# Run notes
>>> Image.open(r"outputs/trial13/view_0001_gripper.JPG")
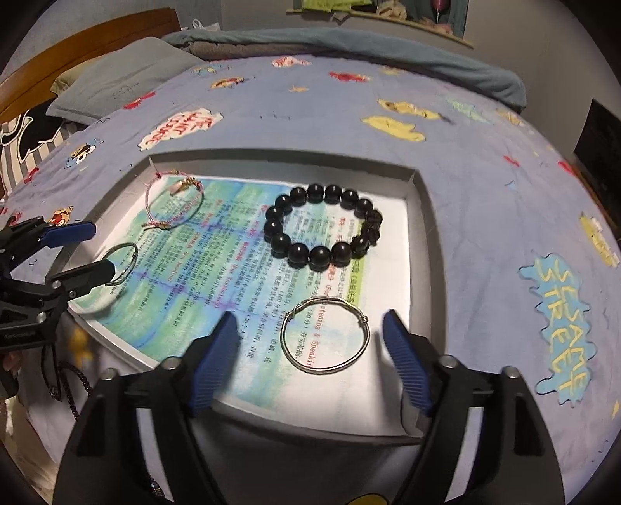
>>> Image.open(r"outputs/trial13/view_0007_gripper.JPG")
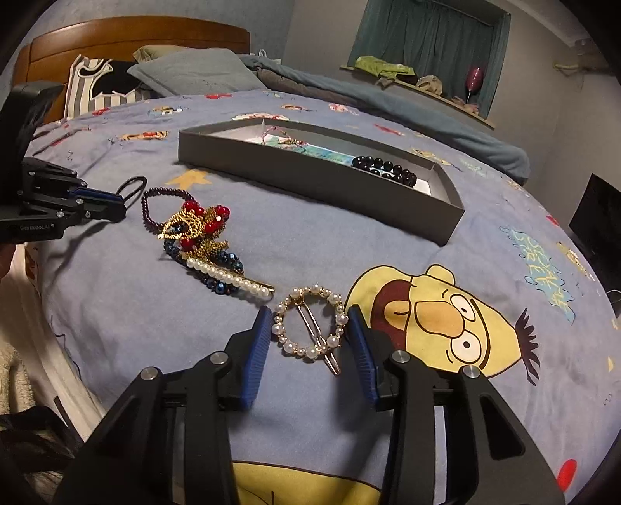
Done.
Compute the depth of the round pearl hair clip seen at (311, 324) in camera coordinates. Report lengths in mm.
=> Around 120mm.
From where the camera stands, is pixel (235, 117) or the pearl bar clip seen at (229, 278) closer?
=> The pearl bar clip seen at (229, 278).
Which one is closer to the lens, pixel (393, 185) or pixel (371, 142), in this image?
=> Pixel (393, 185).
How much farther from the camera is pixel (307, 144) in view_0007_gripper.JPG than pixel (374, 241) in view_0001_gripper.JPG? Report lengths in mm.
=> 186mm.
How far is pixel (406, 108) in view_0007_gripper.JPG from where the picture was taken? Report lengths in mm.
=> Around 994mm.
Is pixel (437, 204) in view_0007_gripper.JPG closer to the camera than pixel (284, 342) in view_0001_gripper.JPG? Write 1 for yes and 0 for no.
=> 0
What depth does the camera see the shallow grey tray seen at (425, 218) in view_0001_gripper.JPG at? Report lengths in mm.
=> Around 149mm.
